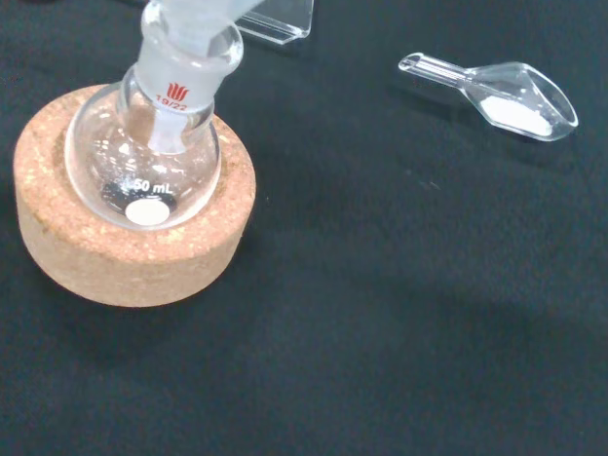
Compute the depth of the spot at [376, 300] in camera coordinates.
0.238 metres
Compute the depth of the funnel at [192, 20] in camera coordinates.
0.149 metres
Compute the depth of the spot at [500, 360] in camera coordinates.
0.241 metres
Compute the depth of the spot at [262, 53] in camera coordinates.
0.305 metres
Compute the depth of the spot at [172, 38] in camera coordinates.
0.151 metres
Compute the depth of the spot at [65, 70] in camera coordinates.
0.255 metres
